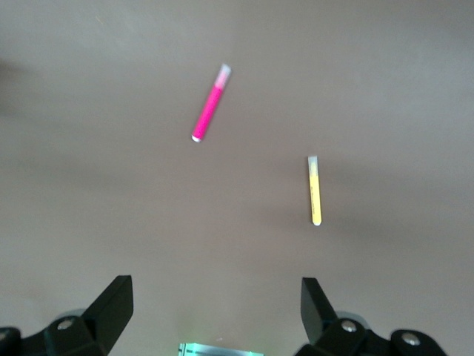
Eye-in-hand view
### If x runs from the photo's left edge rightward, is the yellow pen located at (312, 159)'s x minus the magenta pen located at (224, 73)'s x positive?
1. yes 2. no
1

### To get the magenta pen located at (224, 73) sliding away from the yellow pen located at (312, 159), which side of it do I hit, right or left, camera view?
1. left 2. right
2

